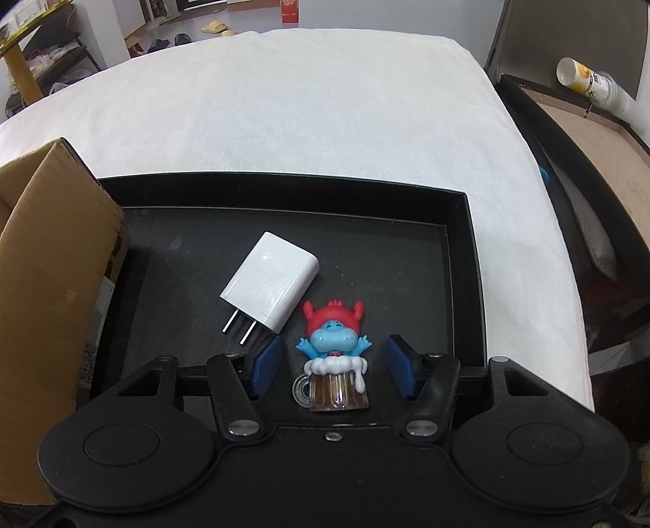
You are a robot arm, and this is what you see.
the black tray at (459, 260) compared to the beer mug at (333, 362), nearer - the beer mug
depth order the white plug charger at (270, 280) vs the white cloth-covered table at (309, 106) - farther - the white cloth-covered table
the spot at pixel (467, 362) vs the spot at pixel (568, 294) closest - the spot at pixel (467, 362)
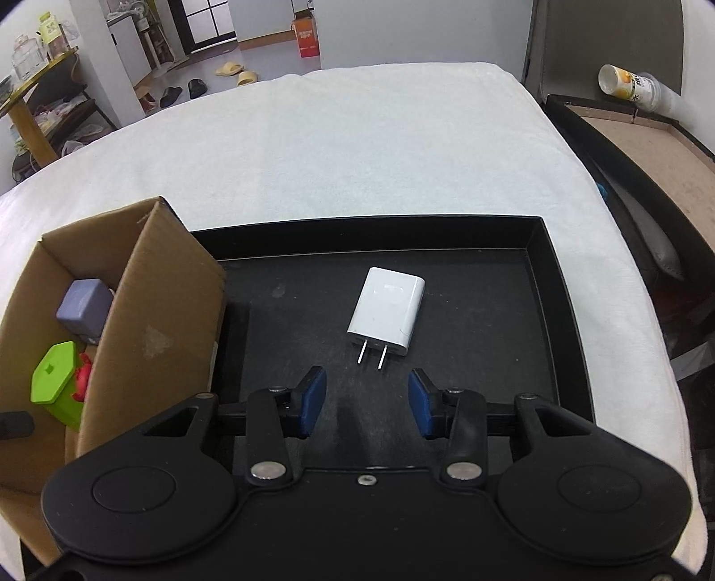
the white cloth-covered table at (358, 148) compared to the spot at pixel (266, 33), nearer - the white cloth-covered table at (358, 148)
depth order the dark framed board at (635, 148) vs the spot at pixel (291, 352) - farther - the dark framed board at (635, 148)
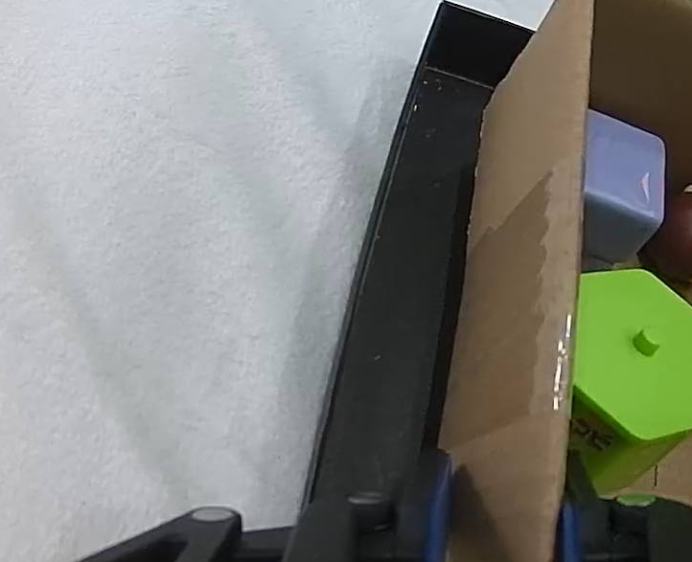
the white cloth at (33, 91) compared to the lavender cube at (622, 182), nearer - the lavender cube
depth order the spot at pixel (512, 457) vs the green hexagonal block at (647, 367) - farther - the green hexagonal block at (647, 367)
